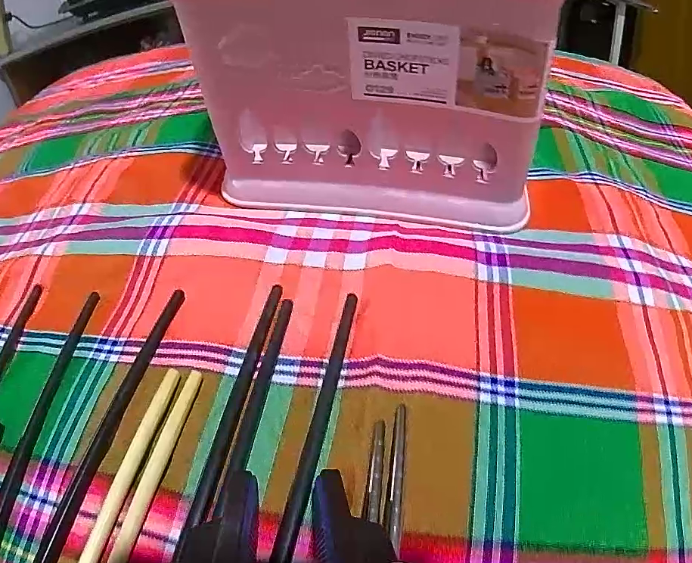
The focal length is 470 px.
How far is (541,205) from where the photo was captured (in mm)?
207

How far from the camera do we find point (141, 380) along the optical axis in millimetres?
146

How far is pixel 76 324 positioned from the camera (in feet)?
0.545

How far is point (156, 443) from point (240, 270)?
0.077 meters

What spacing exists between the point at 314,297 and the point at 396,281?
0.031 meters

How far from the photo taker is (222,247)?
0.191 m

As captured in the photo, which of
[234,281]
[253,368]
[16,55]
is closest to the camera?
[253,368]

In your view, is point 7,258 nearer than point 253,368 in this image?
No

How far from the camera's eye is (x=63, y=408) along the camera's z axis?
0.458ft

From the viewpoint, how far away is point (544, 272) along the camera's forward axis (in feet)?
0.574

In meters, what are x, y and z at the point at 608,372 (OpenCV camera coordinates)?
(0.092, 0.027, 0.141)

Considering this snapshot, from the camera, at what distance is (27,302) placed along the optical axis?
0.177m

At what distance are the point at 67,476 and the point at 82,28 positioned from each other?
129.3 centimetres

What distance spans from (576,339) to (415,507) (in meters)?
0.084

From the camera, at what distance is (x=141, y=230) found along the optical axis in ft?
0.666

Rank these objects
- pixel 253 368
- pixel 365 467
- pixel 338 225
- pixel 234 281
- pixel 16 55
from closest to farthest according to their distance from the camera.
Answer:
pixel 365 467 < pixel 253 368 < pixel 234 281 < pixel 338 225 < pixel 16 55

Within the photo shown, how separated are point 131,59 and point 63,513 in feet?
1.769

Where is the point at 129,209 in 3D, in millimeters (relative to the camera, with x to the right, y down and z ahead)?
(-107, -40, 217)

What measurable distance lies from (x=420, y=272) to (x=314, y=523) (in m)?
0.101

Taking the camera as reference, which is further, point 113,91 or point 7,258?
point 113,91

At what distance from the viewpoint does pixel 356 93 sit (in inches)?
6.70

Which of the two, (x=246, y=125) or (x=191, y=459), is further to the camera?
(x=246, y=125)

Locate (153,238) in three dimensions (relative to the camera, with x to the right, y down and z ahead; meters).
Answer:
(-0.086, -0.022, 0.198)
